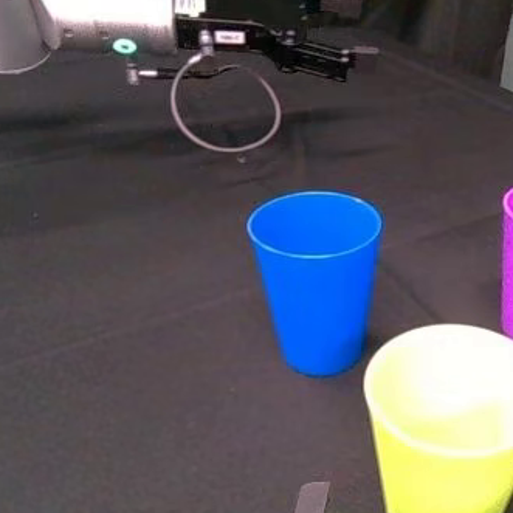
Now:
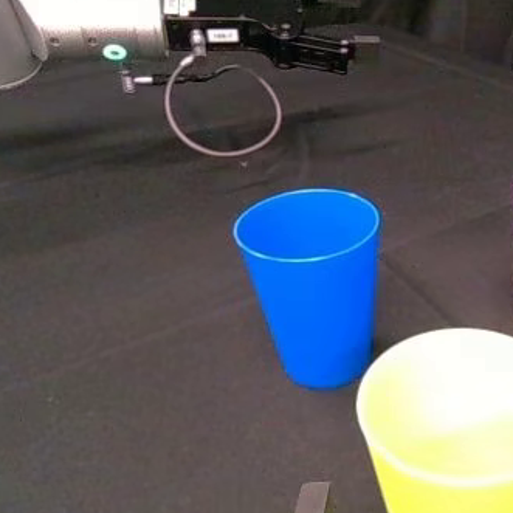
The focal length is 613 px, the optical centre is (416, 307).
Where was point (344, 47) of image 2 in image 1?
[345, 56]
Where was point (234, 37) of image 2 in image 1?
[240, 40]
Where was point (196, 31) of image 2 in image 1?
[204, 32]
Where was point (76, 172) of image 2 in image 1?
[76, 158]
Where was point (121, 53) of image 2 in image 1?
[131, 47]
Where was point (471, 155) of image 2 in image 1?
[459, 165]
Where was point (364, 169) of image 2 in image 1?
[357, 172]
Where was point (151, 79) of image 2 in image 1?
[155, 73]
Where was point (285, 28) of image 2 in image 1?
[290, 35]
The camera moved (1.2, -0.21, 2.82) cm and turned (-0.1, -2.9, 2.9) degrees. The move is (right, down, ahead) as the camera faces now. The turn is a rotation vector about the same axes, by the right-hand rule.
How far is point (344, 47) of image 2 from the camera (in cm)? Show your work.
In image 1: (345, 56)
Lens distortion: small
With the camera's turn undone = (345, 56) rotated by (0.1, 2.9, -2.9) degrees = (364, 59)
Parallax in x = 364 - 344 = 20 px
Pixels from centre = 364 - 416 = -52 px
Depth = (focal length × move right - pixels from centre × move ahead) / parallax = (613 × 1.2 - (-52) × 2.82) / 20 = (735.6 - (-146.64)) / 20 = 882.24 / 20 = 44.1 cm
